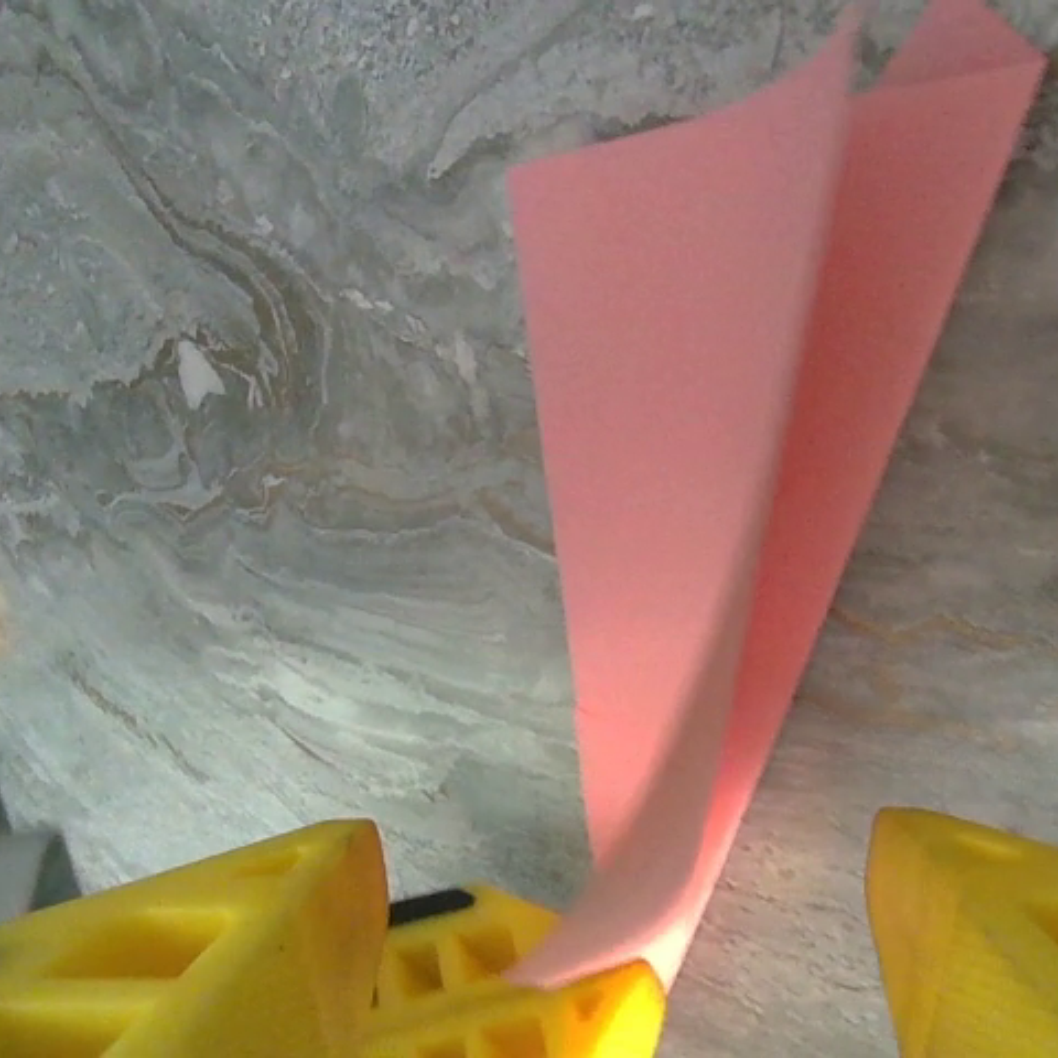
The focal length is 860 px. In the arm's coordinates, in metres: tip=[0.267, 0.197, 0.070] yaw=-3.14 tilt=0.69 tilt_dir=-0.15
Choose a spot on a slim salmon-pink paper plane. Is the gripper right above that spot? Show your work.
Slim salmon-pink paper plane: at (743, 270)
Where the gripper would land: (851, 658)
Error right in the image: about -0.020 m
Error up in the image: about 0.057 m
Image right, in the arm's axes = (cos(yaw), sin(yaw)) = (cos(-3.14), sin(-3.14)) = (-1.000, -0.002)
Image up, in the arm's axes = (-sin(yaw), cos(yaw)) = (0.002, -1.000)
Move = error right * image right + error up * image up = -0.020 * (-1.000, -0.002) + 0.057 * (0.002, -1.000) = (0.020, -0.057) m
Goal = tip + move = (0.267, 0.197) + (0.020, -0.057) = (0.287, 0.140) m
Distance to move = sqrt(0.020^2 + (-0.057)^2) = 0.060 m
Lined up (within 0.02 m)? 0.060 >= 0.02, so no
